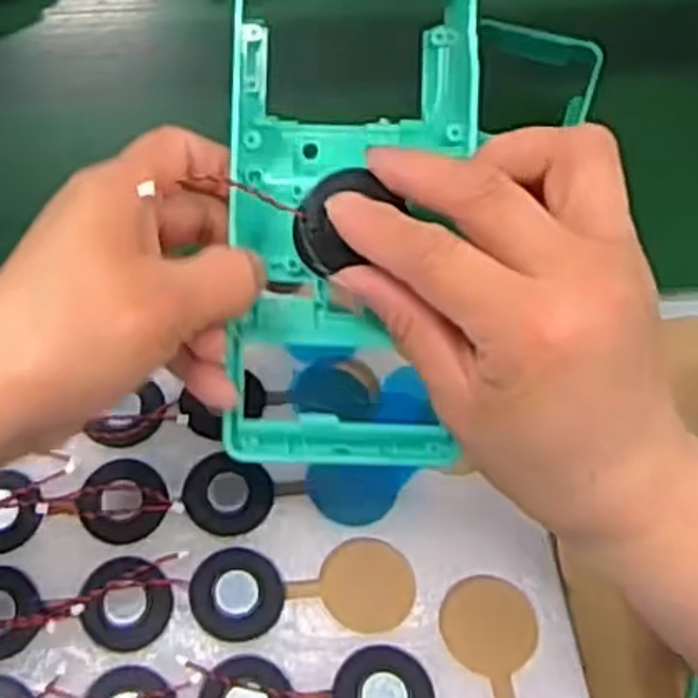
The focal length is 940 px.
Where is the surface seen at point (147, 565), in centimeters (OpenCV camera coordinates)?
(-7.6, 8.1, 34.9)

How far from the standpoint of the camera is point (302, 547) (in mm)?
359

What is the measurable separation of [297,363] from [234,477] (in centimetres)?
5.6

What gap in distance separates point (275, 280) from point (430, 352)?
0.07 meters

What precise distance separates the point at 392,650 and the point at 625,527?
0.10 meters

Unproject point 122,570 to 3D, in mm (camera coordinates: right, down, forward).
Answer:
(-85, 83, 348)

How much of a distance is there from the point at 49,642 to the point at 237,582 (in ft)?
0.23

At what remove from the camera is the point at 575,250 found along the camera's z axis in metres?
0.27

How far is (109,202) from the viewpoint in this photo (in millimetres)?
271

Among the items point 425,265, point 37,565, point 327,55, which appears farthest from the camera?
point 327,55

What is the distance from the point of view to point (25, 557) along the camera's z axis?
349mm

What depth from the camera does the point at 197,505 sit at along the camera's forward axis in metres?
0.36

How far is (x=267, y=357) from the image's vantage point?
390mm

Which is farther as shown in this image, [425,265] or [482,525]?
[482,525]

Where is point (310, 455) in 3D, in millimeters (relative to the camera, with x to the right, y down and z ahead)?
(-14, 36, 320)

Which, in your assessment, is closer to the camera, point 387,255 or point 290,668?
point 387,255

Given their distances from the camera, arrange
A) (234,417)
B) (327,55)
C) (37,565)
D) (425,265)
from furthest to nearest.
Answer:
(327,55) → (37,565) → (234,417) → (425,265)

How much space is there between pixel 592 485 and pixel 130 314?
0.14 m

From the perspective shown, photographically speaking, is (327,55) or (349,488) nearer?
(349,488)

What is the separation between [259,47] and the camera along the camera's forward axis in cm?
35.1

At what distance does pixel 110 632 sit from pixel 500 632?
14.1 cm

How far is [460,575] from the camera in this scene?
0.36m

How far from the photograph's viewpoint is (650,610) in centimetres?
30.0
